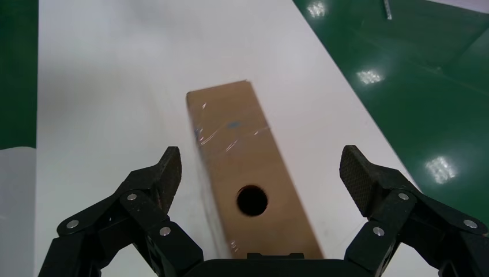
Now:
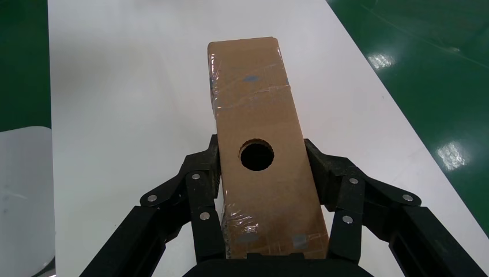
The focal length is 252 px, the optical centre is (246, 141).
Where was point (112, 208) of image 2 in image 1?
hidden
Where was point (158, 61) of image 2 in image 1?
[145, 87]
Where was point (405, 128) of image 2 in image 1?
[386, 153]
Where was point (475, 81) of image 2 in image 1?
[457, 100]
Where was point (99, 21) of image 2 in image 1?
[88, 47]
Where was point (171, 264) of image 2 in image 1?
out of view
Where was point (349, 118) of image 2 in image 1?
[332, 143]
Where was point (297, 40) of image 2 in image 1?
[281, 66]
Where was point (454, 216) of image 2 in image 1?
hidden
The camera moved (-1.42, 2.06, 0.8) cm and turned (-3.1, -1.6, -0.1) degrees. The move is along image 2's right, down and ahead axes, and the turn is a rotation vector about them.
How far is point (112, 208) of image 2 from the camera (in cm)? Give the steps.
Match in image 1: hidden, so can't triangulate
Depth ≈ 35.5 cm
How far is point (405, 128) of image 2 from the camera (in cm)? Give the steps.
Match in image 1: (386, 153)
Lens distortion: small
Corrected for the turn = (386, 153) rotated by (3.1, 1.6, 0.1) degrees = (395, 140)
Parallax in y = 140 − 128 = 12 px
Pixels from centre = 140 − 141 = -1 px
Depth = (focal length × move down − pixels from centre × move ahead) / parallax = (252 × 2.06 − (-1) × 0.8) / 12 = (519.12 − (-0.8)) / 12 = 519.92 / 12 = 43.3 cm
